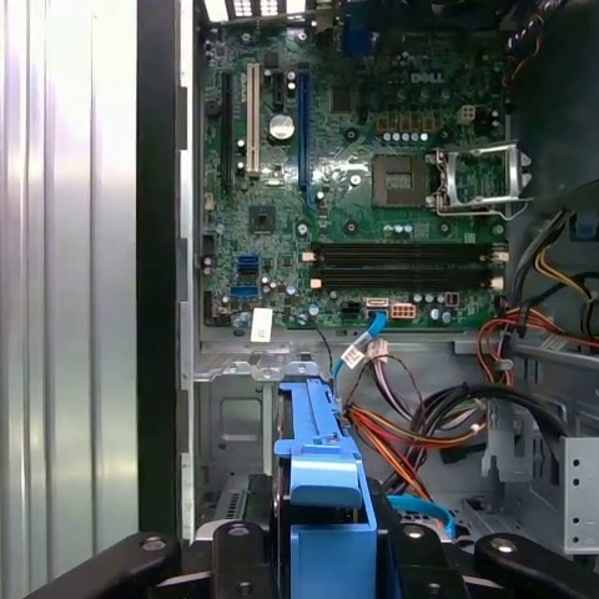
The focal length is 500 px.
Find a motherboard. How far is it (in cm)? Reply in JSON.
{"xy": [326, 230], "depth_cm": 39.4}
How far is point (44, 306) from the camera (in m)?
0.417
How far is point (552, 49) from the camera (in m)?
0.338
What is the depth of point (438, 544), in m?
0.104
